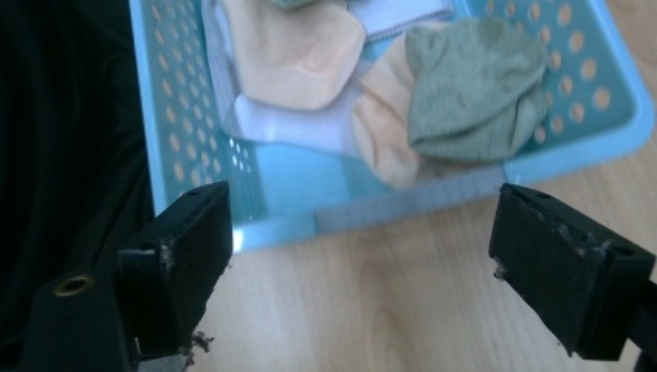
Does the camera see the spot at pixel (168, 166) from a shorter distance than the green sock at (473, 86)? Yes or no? Yes.
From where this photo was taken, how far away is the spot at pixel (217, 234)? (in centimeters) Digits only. 8.7
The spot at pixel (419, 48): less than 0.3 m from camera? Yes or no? Yes.
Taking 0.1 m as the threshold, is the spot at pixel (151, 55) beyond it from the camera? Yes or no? Yes.
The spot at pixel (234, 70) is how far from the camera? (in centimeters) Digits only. 23.0
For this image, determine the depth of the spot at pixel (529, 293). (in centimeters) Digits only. 8.1
